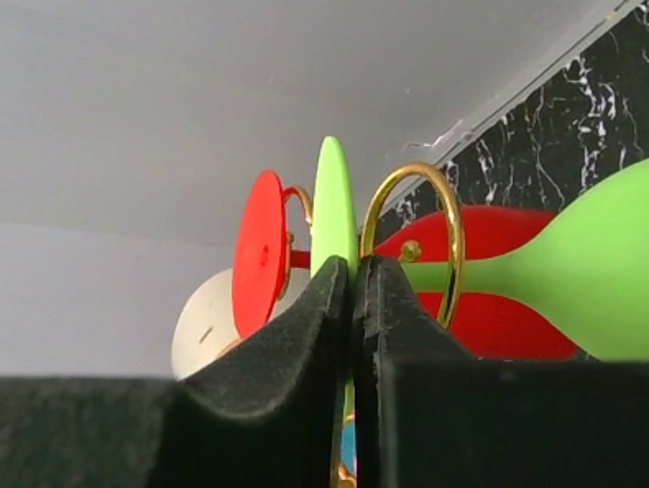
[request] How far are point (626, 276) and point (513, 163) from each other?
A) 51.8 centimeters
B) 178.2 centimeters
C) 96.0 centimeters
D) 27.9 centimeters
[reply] A
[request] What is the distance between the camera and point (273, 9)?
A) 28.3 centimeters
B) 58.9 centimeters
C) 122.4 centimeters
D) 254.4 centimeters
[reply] B
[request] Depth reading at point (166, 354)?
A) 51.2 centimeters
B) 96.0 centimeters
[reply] B
